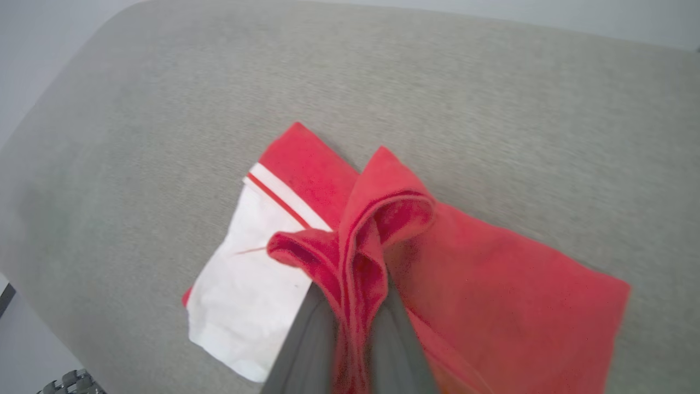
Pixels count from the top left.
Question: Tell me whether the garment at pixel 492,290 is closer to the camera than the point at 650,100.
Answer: Yes.

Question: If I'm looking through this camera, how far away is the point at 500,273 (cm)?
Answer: 16.4

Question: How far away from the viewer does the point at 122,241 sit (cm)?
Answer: 25.5

